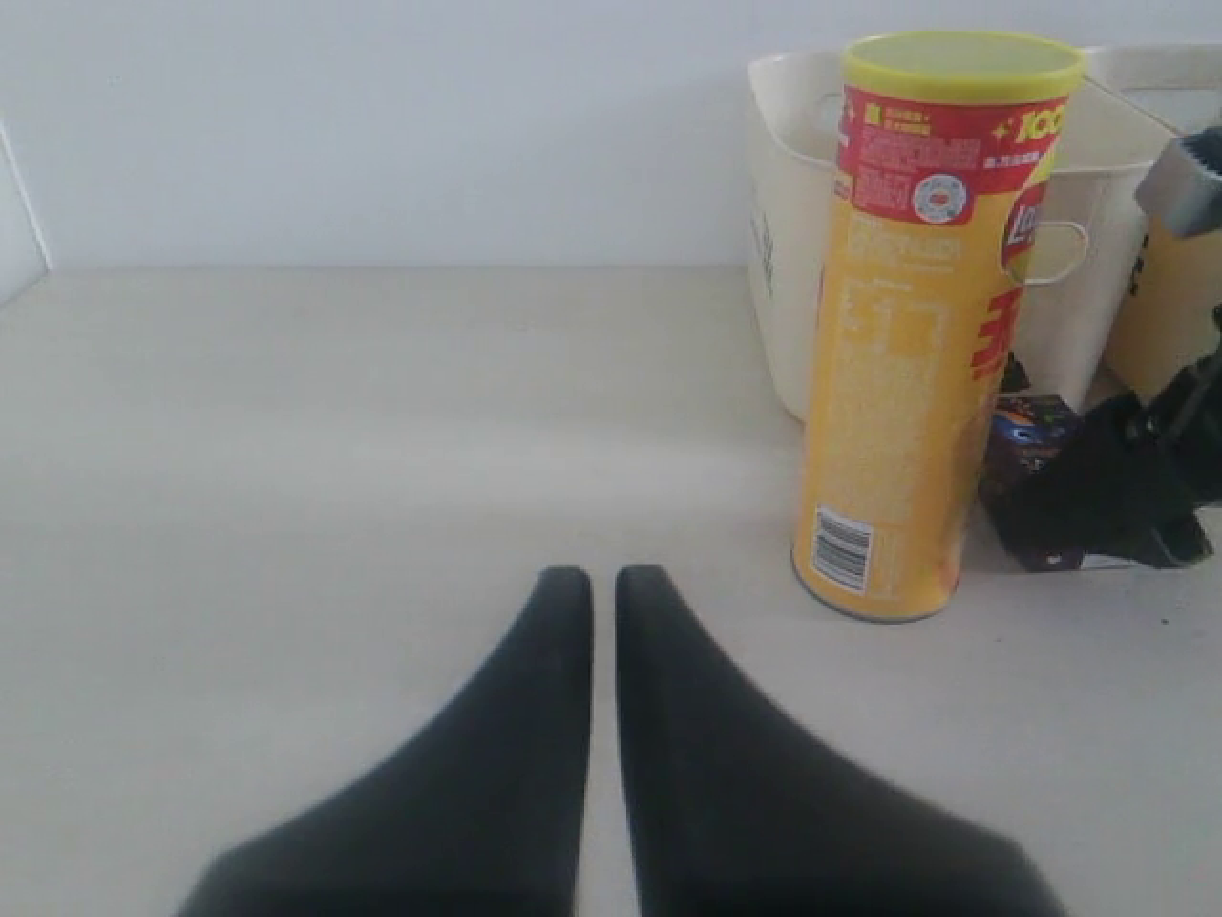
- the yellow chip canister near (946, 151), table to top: 8.0 in.
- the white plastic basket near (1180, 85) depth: 23.2 in.
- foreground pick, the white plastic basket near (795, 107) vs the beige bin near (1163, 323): The beige bin.
